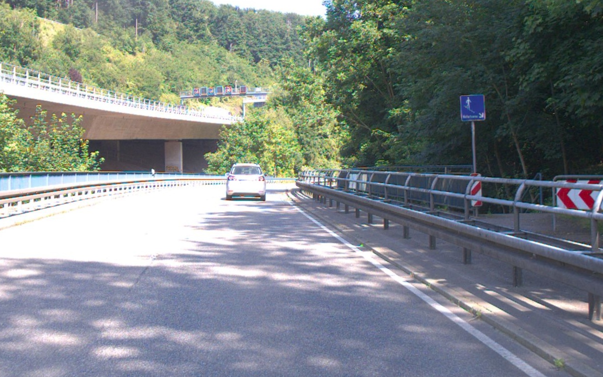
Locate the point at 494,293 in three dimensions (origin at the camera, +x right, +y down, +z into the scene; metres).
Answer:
(2.15, 1.11, 9.19)

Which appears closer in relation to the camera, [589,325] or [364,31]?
[589,325]

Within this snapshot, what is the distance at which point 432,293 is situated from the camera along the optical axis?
9.76 metres

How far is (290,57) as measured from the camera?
1789 inches

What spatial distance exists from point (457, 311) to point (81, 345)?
3949mm

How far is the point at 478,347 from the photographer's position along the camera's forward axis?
6.84m

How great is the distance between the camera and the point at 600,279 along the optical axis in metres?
6.94

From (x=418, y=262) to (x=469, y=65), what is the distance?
13.7 meters

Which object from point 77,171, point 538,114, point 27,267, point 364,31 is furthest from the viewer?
point 364,31

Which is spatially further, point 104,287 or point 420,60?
point 420,60

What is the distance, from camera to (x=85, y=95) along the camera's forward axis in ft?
209

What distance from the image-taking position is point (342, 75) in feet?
144

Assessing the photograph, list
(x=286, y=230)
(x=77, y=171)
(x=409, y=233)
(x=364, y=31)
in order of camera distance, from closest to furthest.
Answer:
(x=409, y=233), (x=286, y=230), (x=77, y=171), (x=364, y=31)

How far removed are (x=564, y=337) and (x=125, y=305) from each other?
4386 mm

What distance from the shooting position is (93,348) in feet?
21.6

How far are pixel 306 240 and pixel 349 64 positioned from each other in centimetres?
3030

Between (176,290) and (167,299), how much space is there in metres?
0.60

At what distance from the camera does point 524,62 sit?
2223 centimetres

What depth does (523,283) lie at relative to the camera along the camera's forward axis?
971 centimetres

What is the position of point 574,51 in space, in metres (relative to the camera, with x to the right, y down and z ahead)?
(6.93, -3.32, 20.91)

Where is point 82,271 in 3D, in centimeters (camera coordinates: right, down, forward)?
(-306, 110, 1119)

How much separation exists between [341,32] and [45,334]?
138ft

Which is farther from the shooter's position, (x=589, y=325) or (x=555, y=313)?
(x=555, y=313)
